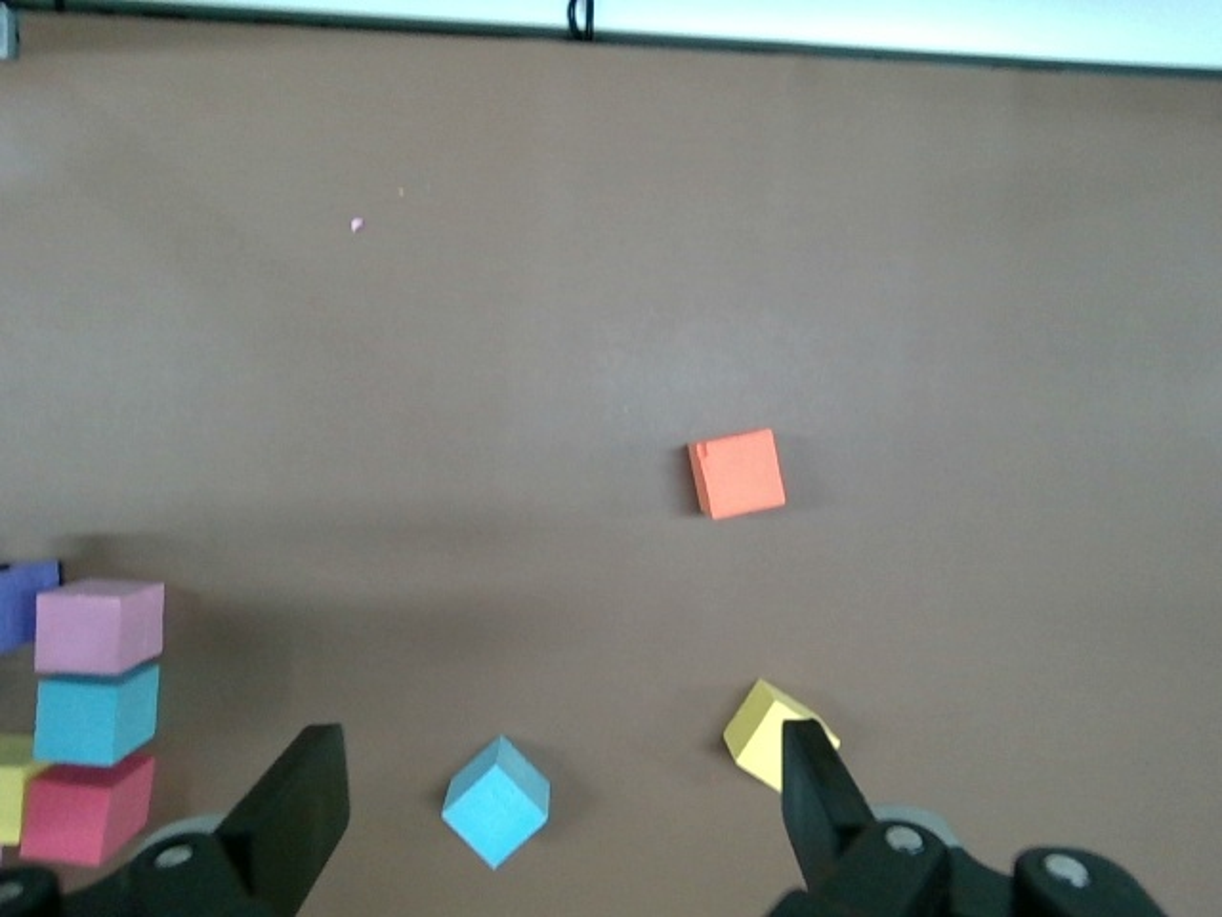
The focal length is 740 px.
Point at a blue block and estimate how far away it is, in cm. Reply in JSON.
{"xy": [90, 721], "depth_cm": 55.8}
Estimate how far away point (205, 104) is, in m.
0.61
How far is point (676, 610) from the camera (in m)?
0.64
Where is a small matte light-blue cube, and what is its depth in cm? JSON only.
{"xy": [499, 801], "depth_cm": 57.5}
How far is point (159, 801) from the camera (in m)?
0.62
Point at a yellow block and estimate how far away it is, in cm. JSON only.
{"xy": [753, 734], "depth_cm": 58.6}
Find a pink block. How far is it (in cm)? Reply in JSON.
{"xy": [100, 625], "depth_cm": 55.5}
